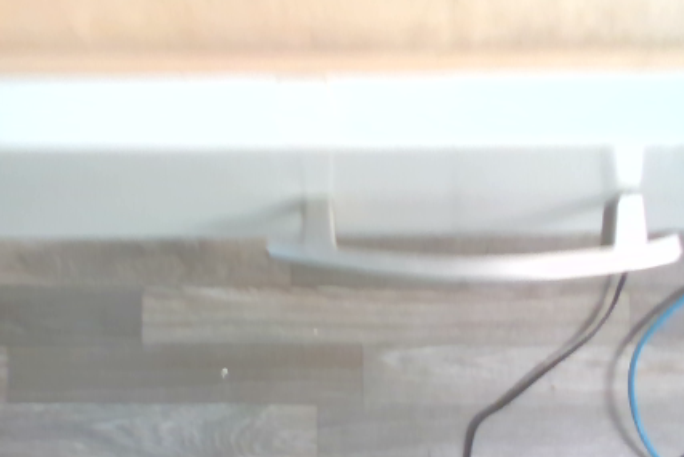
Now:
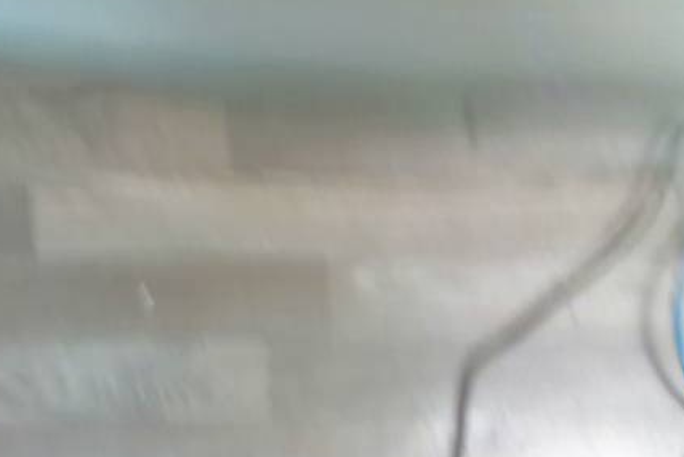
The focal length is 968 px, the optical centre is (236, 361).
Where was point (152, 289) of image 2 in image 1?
[226, 360]
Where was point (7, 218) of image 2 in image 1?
[117, 307]
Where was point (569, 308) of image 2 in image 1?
[546, 377]
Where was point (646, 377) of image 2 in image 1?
[607, 431]
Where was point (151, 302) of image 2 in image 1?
[225, 370]
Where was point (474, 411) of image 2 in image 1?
out of view
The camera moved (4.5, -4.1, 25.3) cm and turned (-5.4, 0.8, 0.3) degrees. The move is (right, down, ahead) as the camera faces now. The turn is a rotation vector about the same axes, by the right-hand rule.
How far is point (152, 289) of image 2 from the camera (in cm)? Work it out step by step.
Match in image 1: (226, 360)
Lens distortion: small
Corrected for the turn = (226, 360) rotated by (5.4, -0.8, -0.3) degrees = (212, 269)
Parallax in x = 212 - 152 = 60 px
Pixels from centre = 212 - 236 = -24 px
Depth = (focal length · move right - pixels from centre · move ahead) / parallax = (968 · 4.5 - (-24) · 25.3) / 60 = (4356 - (-607.2)) / 60 = 4963.2 / 60 = 82.7 cm
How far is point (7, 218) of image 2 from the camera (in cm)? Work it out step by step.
Match in image 1: (117, 307)
Lens distortion: small
Corrected for the turn = (117, 307) rotated by (5.4, -0.8, -0.3) degrees = (101, 215)
Parallax in x = 101 - 7 = 94 px
Pixels from centre = 101 - 236 = -135 px
Depth = (focal length · move right - pixels from centre · move ahead) / parallax = (968 · 4.5 - (-135) · 25.3) / 94 = (4356 - (-3415.5)) / 94 = 7771.5 / 94 = 82.7 cm
